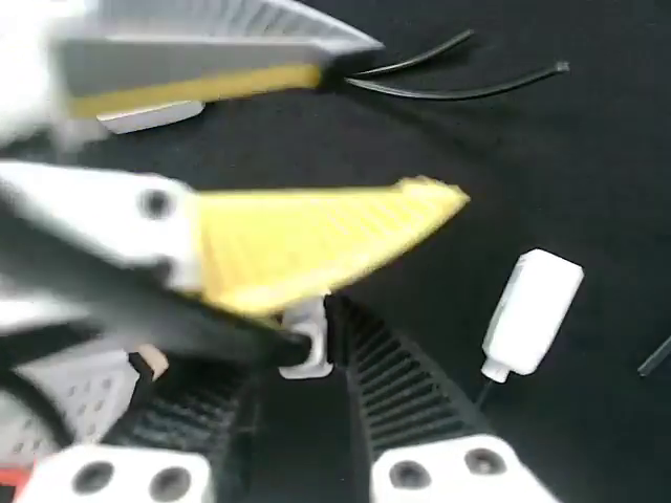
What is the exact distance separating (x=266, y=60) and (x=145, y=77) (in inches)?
1.06

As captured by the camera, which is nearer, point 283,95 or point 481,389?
point 481,389

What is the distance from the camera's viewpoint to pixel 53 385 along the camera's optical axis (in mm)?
230

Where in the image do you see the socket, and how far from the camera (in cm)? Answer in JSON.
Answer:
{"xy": [529, 308], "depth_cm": 19.2}

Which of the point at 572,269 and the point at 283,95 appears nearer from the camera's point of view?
the point at 572,269

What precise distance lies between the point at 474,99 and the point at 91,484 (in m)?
0.226

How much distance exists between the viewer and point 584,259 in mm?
221

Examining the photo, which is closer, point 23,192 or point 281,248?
point 23,192

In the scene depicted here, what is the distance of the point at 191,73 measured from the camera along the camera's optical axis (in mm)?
104

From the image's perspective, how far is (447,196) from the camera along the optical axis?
0.331 ft

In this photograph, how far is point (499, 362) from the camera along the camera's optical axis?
0.196 m

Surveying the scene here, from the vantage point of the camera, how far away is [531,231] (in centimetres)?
22.6

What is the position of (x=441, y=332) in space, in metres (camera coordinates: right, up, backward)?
(0.052, -0.041, -0.222)

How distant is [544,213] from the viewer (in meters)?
0.227

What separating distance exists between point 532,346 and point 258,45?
15.4 cm

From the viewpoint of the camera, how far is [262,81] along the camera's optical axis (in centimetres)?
11.6

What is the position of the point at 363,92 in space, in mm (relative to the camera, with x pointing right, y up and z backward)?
(17, 78, -245)
